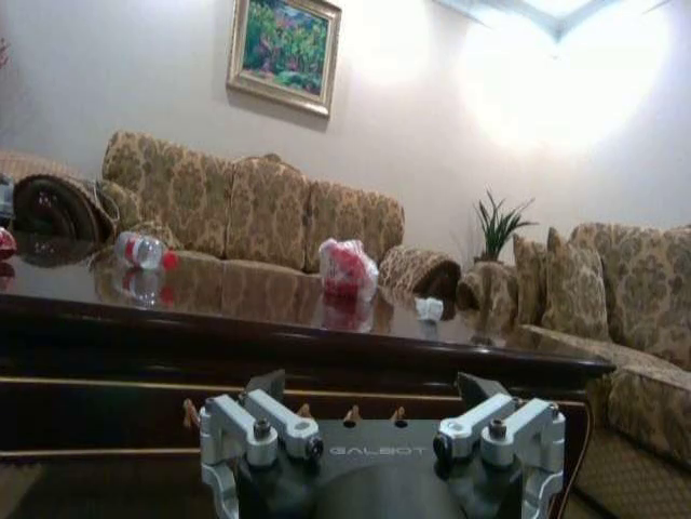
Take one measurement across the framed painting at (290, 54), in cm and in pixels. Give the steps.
Physical size ≈ 78.4 cm
Endpoints: (231, 48), (334, 59)
Size in the image = √((334 − 231)² + (59 − 48)²) = 104 px
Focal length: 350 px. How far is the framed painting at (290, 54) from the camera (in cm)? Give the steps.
Depth = focal length × physical size / size in the image = 350 × 78.4 / 104 = 263.8 cm
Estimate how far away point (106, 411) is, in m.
0.613
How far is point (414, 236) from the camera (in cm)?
316.3
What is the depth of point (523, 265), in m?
1.892
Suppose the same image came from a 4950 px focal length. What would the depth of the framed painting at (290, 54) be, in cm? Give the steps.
Depth = focal length × physical size / size in the image = 4950 × 78.4 / 104 = 3731.5 cm
